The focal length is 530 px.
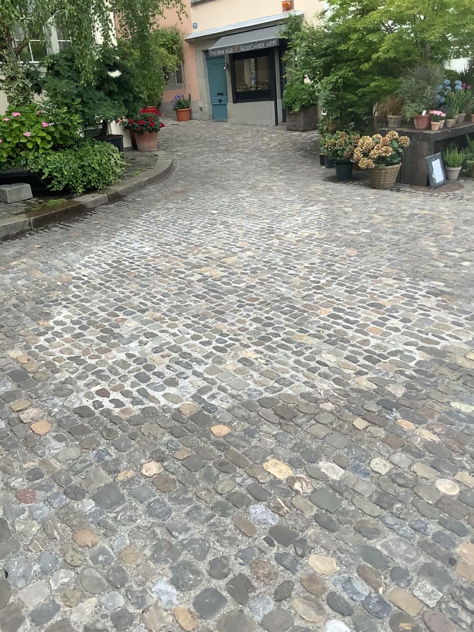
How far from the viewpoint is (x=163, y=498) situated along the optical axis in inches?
81.8

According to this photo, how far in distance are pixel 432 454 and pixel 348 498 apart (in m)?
0.48

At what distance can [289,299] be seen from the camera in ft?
13.0

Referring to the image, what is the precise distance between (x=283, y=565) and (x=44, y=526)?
2.95 ft

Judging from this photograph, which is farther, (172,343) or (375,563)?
(172,343)

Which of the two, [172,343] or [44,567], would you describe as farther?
[172,343]

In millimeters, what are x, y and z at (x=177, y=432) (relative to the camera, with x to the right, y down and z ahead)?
(-275, 581, 2484)

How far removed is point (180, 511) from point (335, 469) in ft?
2.20

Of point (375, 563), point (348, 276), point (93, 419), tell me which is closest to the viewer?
point (375, 563)

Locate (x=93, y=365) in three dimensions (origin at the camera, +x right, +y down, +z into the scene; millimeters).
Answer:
(-842, 334, 3113)

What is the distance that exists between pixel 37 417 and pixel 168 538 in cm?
110

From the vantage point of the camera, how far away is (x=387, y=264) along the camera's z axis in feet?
15.2

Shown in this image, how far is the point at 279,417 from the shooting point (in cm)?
258

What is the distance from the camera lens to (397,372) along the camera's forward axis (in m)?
2.91

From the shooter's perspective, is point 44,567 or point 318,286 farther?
point 318,286

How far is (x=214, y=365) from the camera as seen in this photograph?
3.07 m

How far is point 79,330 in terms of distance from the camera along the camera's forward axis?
3.58 metres

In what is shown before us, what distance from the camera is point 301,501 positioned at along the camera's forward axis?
2.05 meters

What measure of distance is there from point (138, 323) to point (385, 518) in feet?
7.24

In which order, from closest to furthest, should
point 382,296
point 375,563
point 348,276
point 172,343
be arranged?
point 375,563 → point 172,343 → point 382,296 → point 348,276

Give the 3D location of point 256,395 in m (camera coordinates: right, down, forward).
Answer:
(0.11, 0.45, 2.77)

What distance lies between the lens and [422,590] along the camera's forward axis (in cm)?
168

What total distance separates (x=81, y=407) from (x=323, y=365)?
1.35 meters
